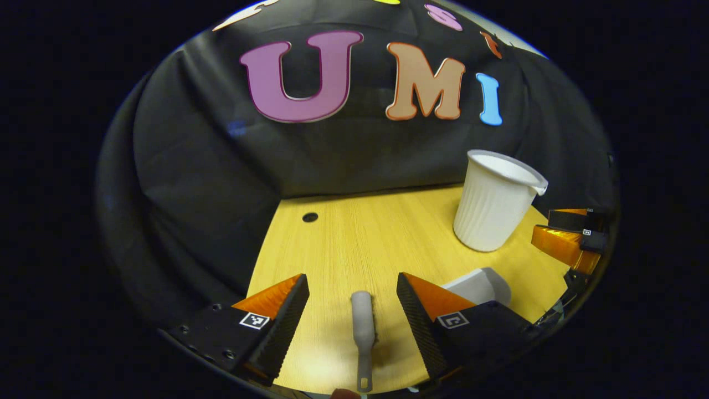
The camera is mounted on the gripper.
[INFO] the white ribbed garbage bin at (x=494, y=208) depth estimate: 279 mm
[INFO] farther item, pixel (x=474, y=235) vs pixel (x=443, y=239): Pixel (x=443, y=239)
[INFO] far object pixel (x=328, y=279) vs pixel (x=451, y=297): Pixel (x=328, y=279)
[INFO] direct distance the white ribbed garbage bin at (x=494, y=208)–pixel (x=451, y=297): 297 mm
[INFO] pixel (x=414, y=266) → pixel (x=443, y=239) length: 129 mm
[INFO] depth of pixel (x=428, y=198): 556 mm
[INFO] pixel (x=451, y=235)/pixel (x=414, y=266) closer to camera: Pixel (x=414, y=266)
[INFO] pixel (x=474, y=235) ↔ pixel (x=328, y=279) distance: 359 mm
